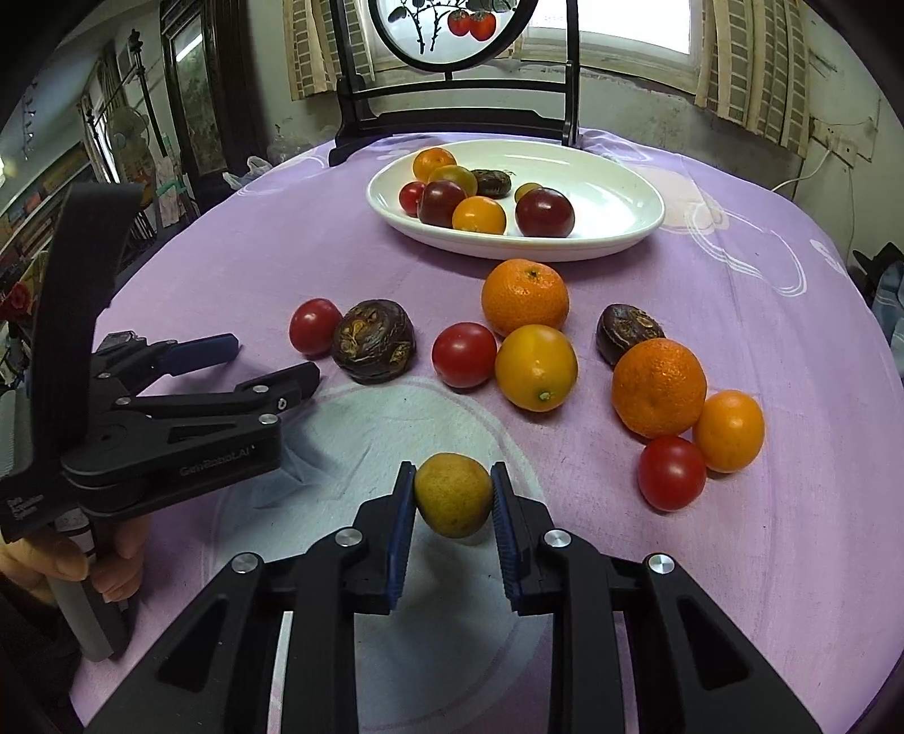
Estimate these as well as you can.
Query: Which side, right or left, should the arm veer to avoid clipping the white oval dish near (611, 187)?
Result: left
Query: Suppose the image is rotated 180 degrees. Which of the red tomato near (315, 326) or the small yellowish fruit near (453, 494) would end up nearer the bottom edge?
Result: the red tomato
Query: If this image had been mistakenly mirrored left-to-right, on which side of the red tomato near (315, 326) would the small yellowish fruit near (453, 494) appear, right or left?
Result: left
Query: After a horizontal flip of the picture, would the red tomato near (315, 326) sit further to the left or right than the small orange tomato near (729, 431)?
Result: right
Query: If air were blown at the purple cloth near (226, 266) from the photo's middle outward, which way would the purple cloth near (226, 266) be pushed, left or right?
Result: left
